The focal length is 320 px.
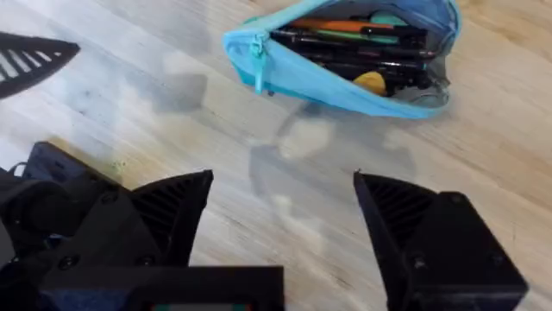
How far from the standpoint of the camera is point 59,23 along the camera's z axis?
40.9cm

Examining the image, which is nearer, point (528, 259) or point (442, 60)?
point (442, 60)

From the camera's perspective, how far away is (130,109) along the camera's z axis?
0.411m

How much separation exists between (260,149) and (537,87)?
31.5cm

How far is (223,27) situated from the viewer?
38.1cm

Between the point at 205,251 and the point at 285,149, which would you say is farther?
the point at 205,251

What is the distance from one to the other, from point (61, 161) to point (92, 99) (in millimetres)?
94

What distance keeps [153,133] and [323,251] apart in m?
0.265

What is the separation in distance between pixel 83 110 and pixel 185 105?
14.3cm

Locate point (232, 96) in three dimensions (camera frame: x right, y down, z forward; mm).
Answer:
(-59, -67, 390)

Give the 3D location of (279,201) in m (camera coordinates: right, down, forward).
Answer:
(0.000, 0.064, 0.399)

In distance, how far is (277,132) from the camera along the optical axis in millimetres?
388

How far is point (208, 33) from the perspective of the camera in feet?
1.260

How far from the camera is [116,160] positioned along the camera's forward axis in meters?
0.423

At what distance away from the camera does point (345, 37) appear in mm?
328

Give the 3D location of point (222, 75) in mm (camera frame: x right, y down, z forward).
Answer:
(-71, -93, 388)

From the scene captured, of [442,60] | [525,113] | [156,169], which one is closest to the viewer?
[442,60]

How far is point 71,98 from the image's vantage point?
0.420 meters

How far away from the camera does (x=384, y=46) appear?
324 millimetres

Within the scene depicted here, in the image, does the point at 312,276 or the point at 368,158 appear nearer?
the point at 368,158

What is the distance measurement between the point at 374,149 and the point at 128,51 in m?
0.330

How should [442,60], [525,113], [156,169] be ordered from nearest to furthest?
1. [442,60]
2. [525,113]
3. [156,169]

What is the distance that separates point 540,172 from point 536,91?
0.090 m
